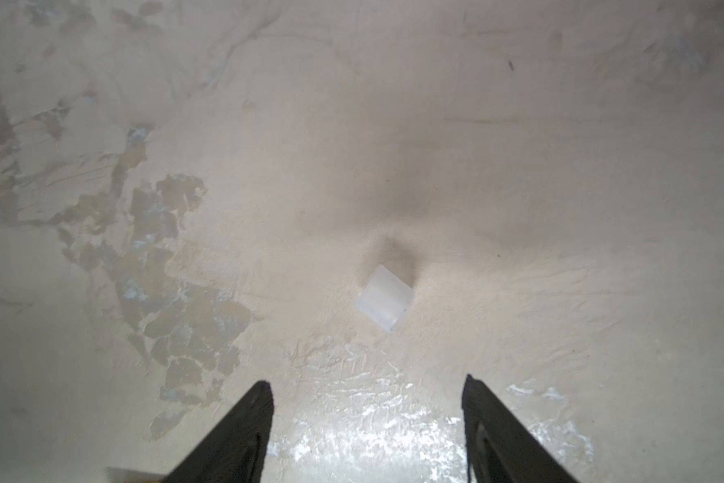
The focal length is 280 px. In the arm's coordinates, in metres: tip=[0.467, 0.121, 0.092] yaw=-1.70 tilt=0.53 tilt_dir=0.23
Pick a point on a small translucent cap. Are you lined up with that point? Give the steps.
Small translucent cap: pixel (384, 296)
Where the gripper would land: (389, 337)
Offset right in the picture ≈ -0.003 m
Offset up in the picture ≈ 0.023 m
Picture right, in the arm's axes = (cos(yaw), sin(yaw)) = (cos(-1.70), sin(-1.70)) = (-0.129, -0.992)
Picture up, in the arm's axes = (-sin(yaw), cos(yaw)) = (0.992, -0.129)
Move = offset right × picture right + offset up × picture up = -0.003 × (-0.129, -0.992) + 0.023 × (0.992, -0.129) = (0.023, 0.000) m
Target = tip + move = (0.467, 0.121) + (0.023, 0.000) = (0.490, 0.121) m
Distance to move = √(0.023² + 0.000²) = 0.023 m
Lined up (within 0.02 m)? 0.023 ≥ 0.02, so no
